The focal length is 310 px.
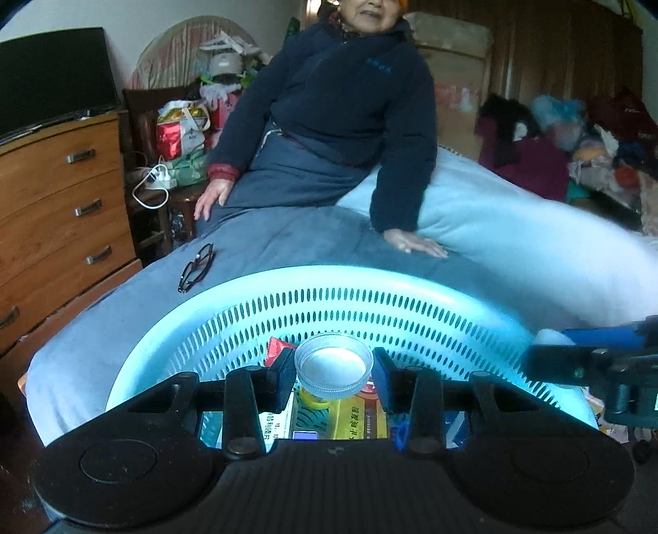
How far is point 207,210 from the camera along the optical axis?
775mm

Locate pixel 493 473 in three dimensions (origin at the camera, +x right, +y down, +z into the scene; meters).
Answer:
(0.032, 0.039, 0.047)

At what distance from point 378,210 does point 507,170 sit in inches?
47.01

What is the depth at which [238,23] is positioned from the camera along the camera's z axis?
4.994 feet

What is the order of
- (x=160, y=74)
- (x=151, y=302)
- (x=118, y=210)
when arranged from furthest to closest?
1. (x=160, y=74)
2. (x=118, y=210)
3. (x=151, y=302)

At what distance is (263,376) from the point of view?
3.91 inches

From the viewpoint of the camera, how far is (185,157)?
4.468ft

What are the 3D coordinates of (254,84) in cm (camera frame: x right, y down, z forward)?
(-23.0, -56.3, 73.7)

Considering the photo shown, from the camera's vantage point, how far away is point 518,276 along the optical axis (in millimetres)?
586

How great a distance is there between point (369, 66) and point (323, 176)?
1.078 ft

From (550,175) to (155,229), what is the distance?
2140mm

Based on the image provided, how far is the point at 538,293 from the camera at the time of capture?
56.2 centimetres

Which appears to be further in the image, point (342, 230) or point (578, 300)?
point (342, 230)

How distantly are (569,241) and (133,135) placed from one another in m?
1.917

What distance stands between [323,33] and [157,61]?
1351mm

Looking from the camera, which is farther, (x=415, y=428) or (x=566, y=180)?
(x=566, y=180)

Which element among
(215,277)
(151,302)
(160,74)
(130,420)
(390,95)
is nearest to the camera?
(130,420)

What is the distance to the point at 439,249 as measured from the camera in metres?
0.677

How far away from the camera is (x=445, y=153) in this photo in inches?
36.51

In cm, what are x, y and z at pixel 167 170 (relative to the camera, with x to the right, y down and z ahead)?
(-81.4, -53.7, 127.7)

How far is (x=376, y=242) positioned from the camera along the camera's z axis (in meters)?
0.693

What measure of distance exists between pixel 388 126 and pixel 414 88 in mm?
126

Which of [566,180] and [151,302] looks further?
[566,180]
